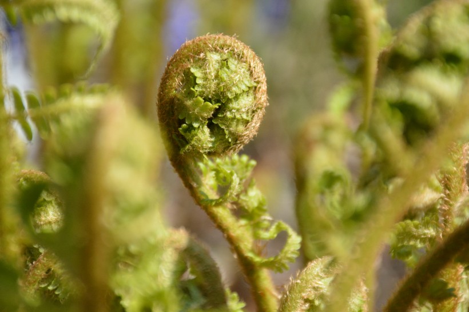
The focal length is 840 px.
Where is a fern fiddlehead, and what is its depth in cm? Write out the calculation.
Location: (210, 140)
Edge pixels: (194, 39), (265, 309)
Apparent size = √((265 - 194)² + (309 - 39)²) = 279 px
Physical size ≈ 6.5 cm
Distance = focal length × physical size / apparent size = 840 × 6.5 / 279 = 19.6 cm
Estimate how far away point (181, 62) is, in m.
0.191
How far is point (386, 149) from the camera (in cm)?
25.4
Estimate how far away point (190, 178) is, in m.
0.195
